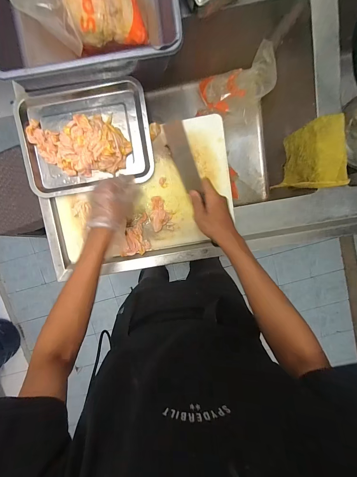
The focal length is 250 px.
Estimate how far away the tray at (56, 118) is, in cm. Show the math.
Edges: (21, 148), (149, 128)
Physical size ≈ 30.6 cm
Size in the image = √((149 − 21)² + (148 − 128)²) = 130 px
Distance = focal length × physical size ÷ size in the image = 250 × 30.6 ÷ 130 = 58.8 cm
